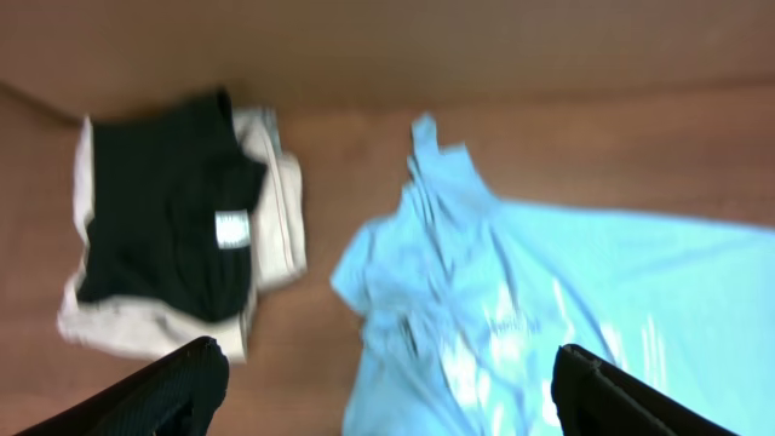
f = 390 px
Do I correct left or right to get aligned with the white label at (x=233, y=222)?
left
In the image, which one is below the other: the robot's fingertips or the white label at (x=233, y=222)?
the robot's fingertips
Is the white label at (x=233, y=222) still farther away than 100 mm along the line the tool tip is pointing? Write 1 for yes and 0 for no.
1
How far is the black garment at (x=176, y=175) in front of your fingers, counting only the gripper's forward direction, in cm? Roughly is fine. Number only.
31
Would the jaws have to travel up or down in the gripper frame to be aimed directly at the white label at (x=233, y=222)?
down
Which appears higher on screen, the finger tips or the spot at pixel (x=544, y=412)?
the finger tips
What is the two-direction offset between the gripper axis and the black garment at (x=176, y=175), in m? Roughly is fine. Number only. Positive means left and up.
[+0.22, -0.06]
